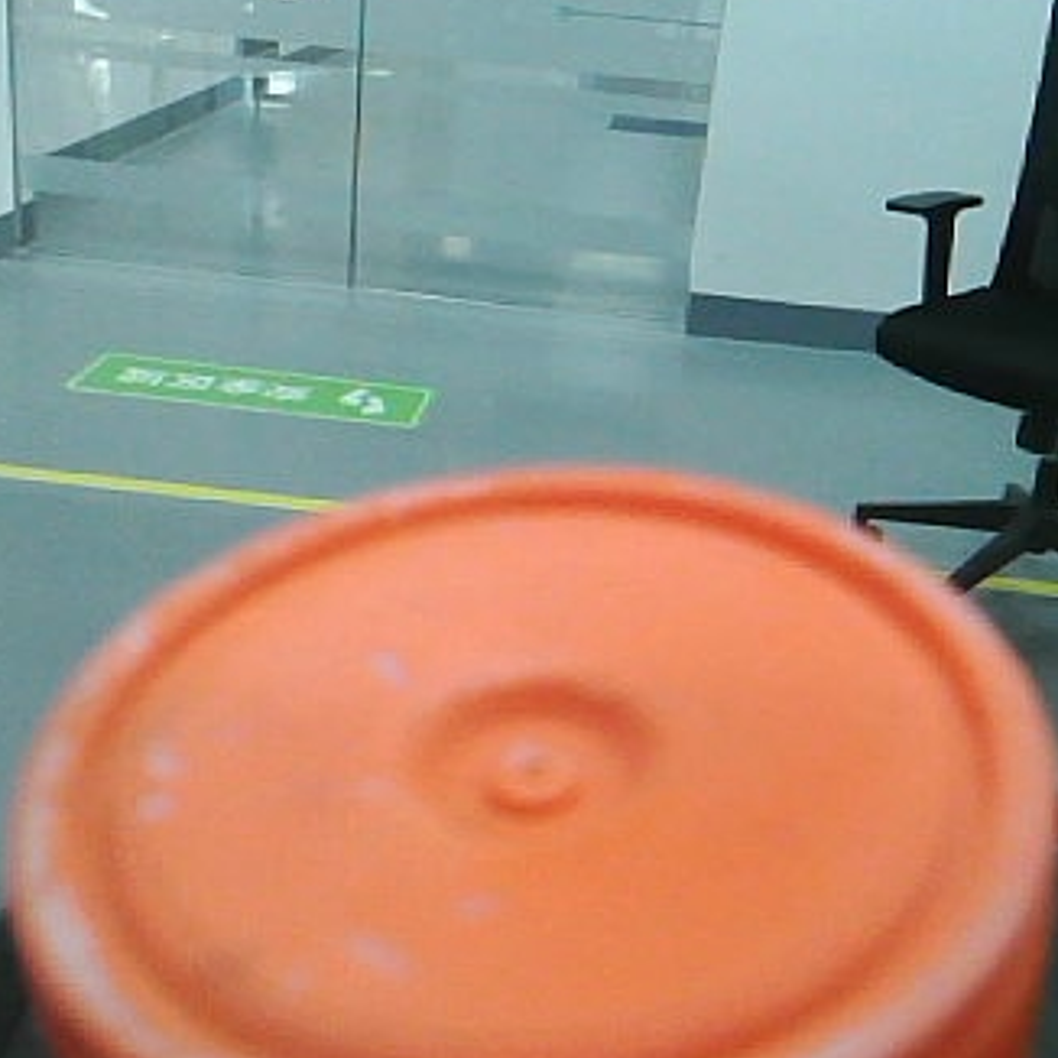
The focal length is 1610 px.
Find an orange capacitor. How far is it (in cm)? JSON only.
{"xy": [533, 848], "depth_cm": 7.5}
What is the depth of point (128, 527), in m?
2.692
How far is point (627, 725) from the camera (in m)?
0.080
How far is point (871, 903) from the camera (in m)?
0.071
